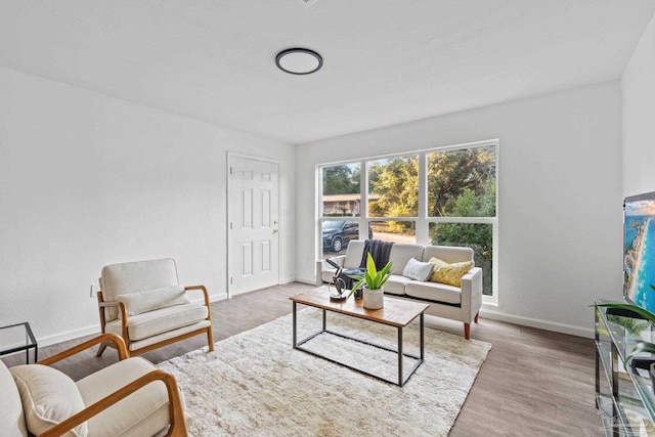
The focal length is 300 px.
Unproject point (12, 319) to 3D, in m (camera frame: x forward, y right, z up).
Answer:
(2.58, -2.75, -0.89)

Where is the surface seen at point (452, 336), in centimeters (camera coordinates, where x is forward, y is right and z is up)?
(293, 124, -117)

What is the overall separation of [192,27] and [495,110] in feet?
10.4

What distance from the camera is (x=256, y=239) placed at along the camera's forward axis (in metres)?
4.67

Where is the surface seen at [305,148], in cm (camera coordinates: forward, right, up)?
(523, -39, 123)

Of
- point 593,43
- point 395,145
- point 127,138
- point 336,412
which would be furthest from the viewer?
point 395,145

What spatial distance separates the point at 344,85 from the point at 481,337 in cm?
282

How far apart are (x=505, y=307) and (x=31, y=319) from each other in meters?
4.75

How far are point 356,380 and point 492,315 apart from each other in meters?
2.11

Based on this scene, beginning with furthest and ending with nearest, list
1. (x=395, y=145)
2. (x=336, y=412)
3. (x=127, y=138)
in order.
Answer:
(x=395, y=145) → (x=127, y=138) → (x=336, y=412)

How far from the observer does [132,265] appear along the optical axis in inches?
106

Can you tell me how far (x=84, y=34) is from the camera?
2059 millimetres

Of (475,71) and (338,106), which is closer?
(475,71)

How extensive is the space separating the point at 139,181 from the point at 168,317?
6.04 feet

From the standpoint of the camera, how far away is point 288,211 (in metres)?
5.21

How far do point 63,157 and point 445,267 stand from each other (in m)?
4.03

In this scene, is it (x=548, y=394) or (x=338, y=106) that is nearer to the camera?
(x=548, y=394)

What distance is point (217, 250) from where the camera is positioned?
415 cm

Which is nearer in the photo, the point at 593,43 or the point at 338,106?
the point at 593,43

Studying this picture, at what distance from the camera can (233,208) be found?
435 centimetres

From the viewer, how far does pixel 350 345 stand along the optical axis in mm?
2713

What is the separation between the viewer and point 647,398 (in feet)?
3.58

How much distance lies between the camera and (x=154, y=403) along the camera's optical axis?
1270 mm
